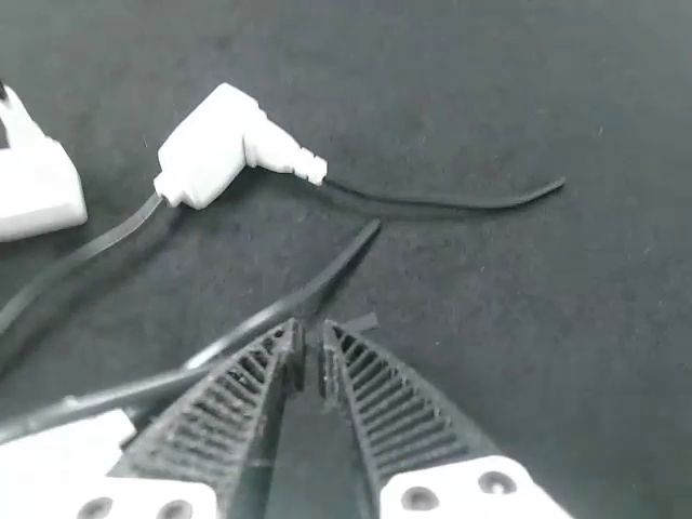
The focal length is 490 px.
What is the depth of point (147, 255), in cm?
20.1
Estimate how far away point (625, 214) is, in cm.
23.3
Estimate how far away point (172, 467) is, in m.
0.081
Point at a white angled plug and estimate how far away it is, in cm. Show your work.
Location: (217, 146)
Edge pixels: (203, 208), (275, 124)
Size in the image = √((275 - 203)² + (208 - 124)²) = 111 px
True size ≈ 4.9 cm
Distance from the camera = focal length × true size / size in the image = 490 × 4.9 / 111 = 21.6 cm
